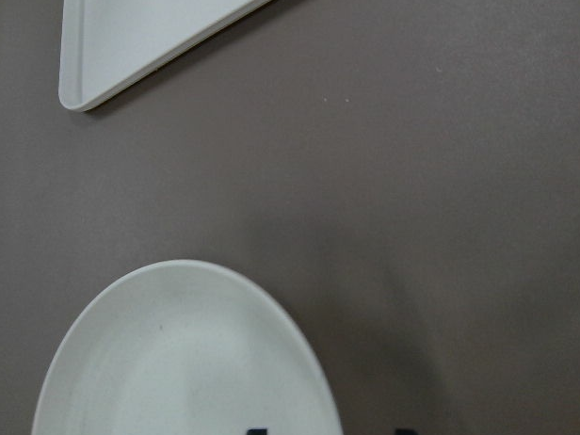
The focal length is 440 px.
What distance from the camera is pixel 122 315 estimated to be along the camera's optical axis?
10.48 inches

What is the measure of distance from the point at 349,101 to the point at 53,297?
0.856 ft

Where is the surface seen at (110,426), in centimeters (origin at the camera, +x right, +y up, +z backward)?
(-10.8, -12.6, -26.3)

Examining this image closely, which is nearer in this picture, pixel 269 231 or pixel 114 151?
pixel 269 231

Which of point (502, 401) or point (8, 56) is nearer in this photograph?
point (502, 401)

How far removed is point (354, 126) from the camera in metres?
0.25

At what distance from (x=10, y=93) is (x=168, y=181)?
10.79 inches

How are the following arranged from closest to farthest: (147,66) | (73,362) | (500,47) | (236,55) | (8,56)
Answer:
(500,47)
(73,362)
(236,55)
(147,66)
(8,56)

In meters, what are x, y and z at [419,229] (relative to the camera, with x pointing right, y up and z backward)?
(0.064, -0.006, -0.214)

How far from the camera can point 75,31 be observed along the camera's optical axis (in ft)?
1.36

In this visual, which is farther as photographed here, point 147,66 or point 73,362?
point 147,66

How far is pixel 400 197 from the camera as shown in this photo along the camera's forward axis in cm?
22.3

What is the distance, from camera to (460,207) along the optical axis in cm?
20.8

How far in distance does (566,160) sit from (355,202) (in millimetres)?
99

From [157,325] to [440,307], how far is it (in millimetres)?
164

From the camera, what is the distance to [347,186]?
0.24m

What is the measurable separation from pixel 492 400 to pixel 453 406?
1.6 centimetres

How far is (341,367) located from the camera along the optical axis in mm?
212

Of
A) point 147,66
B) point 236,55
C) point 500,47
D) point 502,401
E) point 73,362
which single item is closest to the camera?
point 502,401

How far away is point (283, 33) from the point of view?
0.29 metres

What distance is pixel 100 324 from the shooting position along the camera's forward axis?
0.868 feet

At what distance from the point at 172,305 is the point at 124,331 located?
0.126 ft

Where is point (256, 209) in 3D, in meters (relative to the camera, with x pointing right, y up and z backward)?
(-0.020, 0.005, -0.264)
